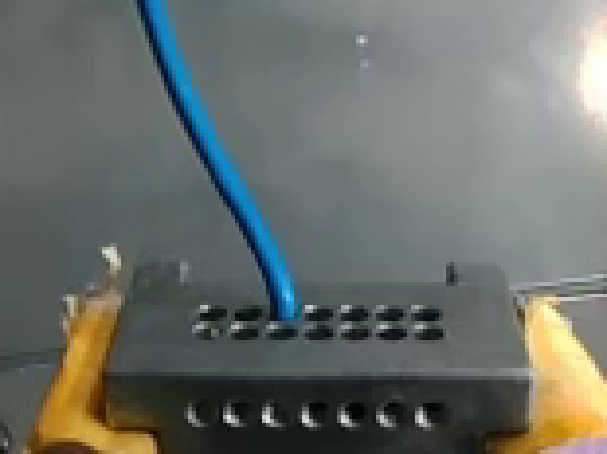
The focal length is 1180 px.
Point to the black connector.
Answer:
(315, 342)

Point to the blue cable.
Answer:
(178, 72)

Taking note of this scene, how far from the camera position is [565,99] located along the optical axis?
0.725ft

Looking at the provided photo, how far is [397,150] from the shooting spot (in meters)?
0.220

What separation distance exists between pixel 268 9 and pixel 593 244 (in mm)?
76

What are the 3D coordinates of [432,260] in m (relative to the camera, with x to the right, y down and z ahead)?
(0.025, 0.006, 0.224)

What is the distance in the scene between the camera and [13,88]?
0.214m

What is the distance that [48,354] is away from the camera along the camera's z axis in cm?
22.2

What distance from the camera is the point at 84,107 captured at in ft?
0.708

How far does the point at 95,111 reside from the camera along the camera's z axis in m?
0.216

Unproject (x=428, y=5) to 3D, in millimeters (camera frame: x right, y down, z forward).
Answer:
(23, -41, 217)

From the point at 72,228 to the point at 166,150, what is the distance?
0.075 ft

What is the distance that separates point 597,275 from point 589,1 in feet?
0.171

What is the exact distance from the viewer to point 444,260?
0.224m

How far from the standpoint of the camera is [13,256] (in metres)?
0.219
